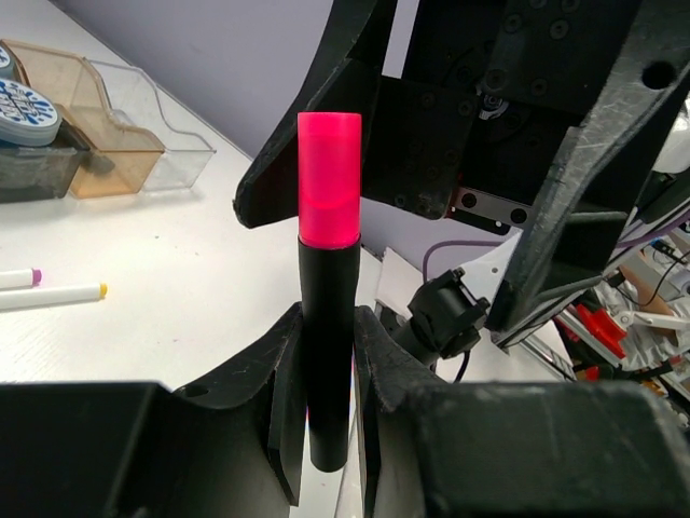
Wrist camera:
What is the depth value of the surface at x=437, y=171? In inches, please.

6.6 inches.

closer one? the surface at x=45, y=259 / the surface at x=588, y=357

The surface at x=45, y=259.

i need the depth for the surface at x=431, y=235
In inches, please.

31.3 inches.

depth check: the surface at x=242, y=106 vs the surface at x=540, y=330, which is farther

The surface at x=540, y=330.

